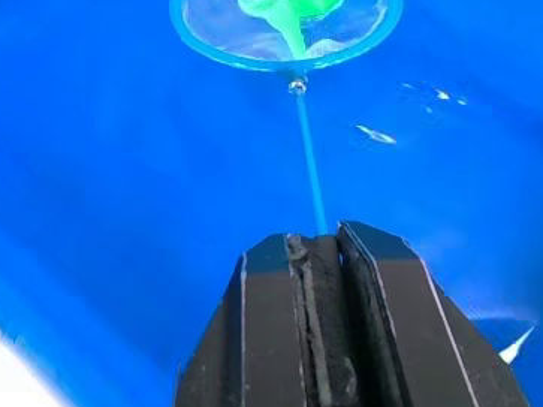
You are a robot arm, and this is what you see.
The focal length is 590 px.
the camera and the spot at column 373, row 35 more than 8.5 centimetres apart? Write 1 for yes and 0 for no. 1
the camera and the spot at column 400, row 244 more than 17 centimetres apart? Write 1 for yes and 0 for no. 0
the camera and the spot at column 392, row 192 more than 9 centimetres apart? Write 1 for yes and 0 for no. 1
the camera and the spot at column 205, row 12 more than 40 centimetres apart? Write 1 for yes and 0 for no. 0
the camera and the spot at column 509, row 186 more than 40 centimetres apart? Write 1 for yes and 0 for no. 0
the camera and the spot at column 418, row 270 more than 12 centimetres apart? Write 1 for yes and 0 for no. 0
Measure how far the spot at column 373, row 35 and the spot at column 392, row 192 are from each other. It comes to 5.4 centimetres.
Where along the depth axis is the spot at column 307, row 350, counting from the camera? Looks like 6.4 centimetres.
